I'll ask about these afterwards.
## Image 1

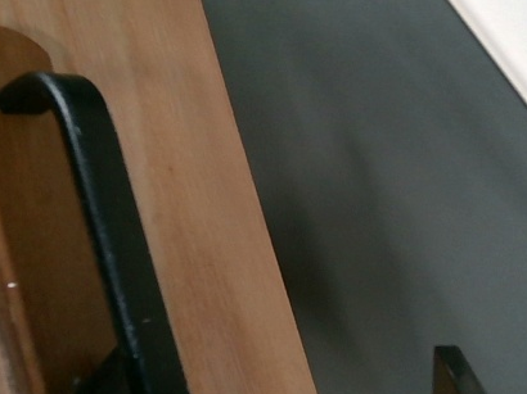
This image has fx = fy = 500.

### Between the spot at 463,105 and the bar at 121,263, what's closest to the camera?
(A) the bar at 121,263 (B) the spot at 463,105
(A) the bar at 121,263

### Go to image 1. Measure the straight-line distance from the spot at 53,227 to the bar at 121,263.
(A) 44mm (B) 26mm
(A) 44mm

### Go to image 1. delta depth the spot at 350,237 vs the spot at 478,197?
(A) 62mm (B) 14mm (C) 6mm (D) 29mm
(A) 62mm

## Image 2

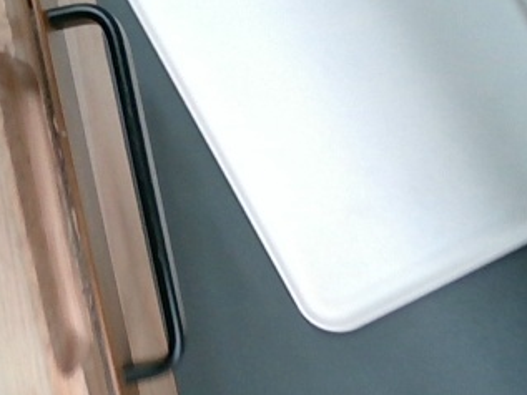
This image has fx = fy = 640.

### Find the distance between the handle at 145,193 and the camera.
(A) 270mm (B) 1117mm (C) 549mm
(A) 270mm

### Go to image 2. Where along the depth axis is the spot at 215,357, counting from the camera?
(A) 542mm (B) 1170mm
(A) 542mm

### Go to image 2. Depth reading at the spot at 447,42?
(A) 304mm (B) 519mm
(B) 519mm

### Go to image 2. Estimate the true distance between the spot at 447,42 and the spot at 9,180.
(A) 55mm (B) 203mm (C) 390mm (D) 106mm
(C) 390mm

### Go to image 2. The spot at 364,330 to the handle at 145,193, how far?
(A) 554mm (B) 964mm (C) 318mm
(C) 318mm

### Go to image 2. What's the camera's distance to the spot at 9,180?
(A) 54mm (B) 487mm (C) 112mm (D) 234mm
(D) 234mm

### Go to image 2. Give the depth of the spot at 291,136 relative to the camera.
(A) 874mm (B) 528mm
(B) 528mm

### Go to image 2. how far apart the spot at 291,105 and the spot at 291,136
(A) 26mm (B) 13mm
(A) 26mm

